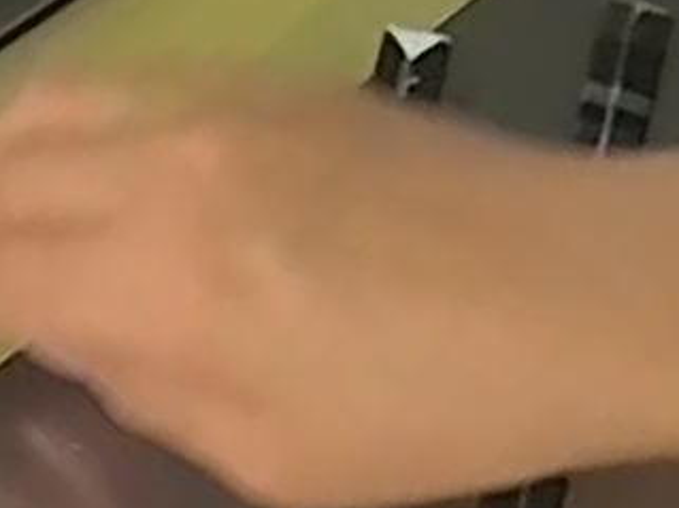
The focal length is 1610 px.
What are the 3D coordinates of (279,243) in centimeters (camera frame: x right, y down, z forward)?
(-1.0, -0.2, 26.8)

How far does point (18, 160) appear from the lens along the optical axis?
292mm

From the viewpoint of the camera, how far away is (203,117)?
28.5 centimetres

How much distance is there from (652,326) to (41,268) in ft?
0.33

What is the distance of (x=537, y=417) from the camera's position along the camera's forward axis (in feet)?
0.89

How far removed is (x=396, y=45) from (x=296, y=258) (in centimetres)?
12.9

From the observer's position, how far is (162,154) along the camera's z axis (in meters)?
0.28

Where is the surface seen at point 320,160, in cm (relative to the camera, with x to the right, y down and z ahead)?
(-0.4, -1.6, 28.1)

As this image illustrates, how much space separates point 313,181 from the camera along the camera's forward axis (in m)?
0.28

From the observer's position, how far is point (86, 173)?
0.28 meters

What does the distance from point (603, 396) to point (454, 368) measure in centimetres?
2.4

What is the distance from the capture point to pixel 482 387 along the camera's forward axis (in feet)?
0.89

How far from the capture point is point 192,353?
0.893ft

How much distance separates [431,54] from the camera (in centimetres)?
38.3

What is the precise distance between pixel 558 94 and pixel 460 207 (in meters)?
0.12

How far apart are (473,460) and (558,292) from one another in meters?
0.03

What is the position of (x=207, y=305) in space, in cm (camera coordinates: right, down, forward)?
(-2.2, 0.9, 26.9)

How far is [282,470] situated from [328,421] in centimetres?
1.3
